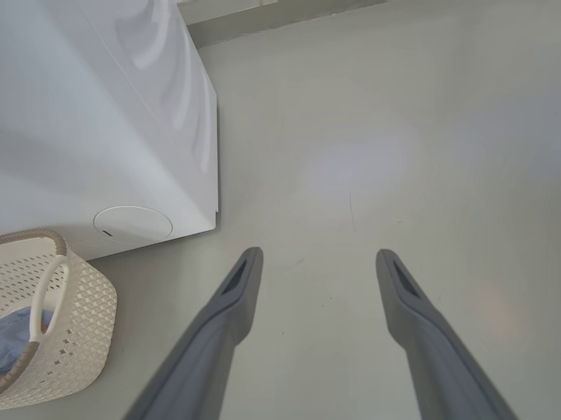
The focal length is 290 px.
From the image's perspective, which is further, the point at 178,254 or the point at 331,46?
the point at 331,46

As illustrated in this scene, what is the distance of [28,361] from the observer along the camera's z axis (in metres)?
0.295

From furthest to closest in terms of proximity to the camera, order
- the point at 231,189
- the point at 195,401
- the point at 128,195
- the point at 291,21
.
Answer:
the point at 291,21 → the point at 231,189 → the point at 128,195 → the point at 195,401

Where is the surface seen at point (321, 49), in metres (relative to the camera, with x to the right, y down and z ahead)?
(0.091, -0.365, 0.647)

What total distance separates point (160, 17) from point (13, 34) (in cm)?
28.3

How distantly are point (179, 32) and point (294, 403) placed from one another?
1.899 ft

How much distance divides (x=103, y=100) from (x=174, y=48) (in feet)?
0.827

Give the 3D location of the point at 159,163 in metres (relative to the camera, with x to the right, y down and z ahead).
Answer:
(-0.132, -0.052, 0.330)

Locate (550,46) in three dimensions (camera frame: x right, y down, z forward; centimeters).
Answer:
(52.6, -32.1, 49.5)

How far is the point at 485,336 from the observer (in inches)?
12.19

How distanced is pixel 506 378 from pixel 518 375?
14 mm

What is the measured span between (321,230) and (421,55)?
0.438m

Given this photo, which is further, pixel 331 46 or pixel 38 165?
pixel 331 46

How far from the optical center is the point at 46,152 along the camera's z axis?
0.291 m

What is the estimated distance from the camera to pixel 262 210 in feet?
1.541

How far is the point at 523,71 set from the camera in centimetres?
48.1

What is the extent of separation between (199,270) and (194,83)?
1.053ft

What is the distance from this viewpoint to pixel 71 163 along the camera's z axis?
30.9 cm

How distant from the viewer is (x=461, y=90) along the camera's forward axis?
493 mm

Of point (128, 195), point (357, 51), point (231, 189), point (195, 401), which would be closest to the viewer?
point (195, 401)

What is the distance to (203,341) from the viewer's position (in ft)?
0.219

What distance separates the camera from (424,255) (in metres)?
0.372

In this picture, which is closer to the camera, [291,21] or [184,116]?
[184,116]
